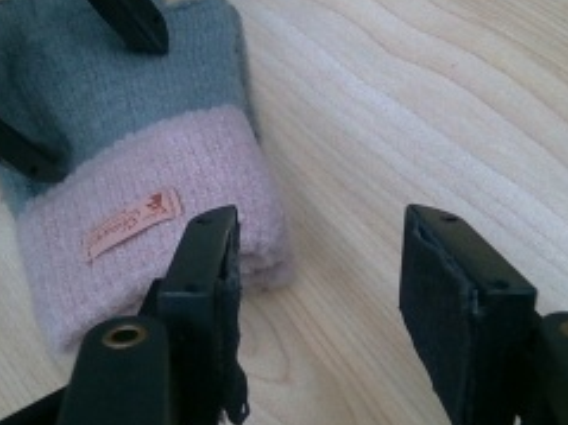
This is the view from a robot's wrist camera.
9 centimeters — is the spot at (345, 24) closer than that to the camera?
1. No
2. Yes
1
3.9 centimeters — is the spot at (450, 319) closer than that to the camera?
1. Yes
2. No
2
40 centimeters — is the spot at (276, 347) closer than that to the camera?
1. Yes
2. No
1
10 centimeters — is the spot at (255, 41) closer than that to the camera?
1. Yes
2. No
2
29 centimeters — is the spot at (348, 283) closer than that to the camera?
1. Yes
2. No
1
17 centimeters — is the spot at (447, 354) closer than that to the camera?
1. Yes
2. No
1
